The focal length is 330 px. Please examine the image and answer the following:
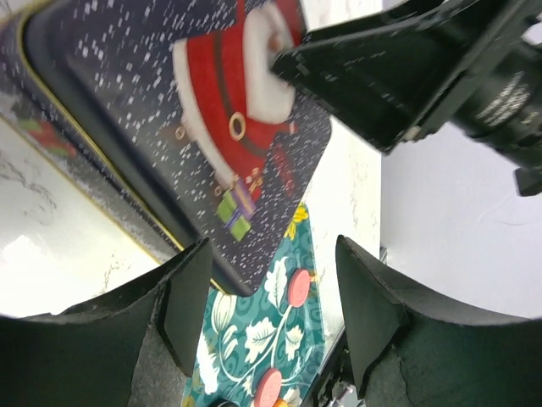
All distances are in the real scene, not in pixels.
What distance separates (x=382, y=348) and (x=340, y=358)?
53.4 centimetres

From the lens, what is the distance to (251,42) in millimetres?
169

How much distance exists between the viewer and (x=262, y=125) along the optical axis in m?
0.188

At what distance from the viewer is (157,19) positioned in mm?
121

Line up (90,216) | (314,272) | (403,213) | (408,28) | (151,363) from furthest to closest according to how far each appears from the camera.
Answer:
(403,213)
(314,272)
(90,216)
(408,28)
(151,363)

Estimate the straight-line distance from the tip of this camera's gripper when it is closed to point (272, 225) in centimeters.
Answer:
6.4

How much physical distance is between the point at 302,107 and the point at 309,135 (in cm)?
2.3

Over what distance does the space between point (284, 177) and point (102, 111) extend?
0.417 feet

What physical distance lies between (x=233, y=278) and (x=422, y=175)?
60.1cm

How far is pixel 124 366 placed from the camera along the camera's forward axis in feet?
0.205

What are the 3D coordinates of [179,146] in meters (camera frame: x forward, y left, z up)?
(0.137, 0.040, 0.024)

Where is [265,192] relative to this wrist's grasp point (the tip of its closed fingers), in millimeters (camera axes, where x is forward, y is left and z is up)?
(52, 5, 26)

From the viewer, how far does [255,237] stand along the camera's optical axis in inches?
7.76

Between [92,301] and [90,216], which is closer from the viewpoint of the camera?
[92,301]

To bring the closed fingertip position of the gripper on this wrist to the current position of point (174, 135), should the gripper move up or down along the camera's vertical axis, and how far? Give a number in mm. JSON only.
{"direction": "up", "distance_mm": 47}

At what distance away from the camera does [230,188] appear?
0.558ft

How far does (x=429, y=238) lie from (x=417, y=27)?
66.3 centimetres

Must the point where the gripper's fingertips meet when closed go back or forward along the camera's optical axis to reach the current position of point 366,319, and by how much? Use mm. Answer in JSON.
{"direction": "back", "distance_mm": 52}

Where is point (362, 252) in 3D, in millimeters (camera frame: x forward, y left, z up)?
(124, -32, -18)

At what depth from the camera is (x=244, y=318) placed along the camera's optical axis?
310 mm

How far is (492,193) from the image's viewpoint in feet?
2.064

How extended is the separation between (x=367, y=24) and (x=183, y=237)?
7.74 inches

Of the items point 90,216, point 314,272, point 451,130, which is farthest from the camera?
point 451,130

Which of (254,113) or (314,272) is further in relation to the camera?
(314,272)

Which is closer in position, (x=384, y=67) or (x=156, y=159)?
(x=156, y=159)

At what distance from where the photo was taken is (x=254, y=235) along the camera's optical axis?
0.196 meters

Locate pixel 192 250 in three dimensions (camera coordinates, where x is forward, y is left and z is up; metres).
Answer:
(0.124, 0.031, -0.017)
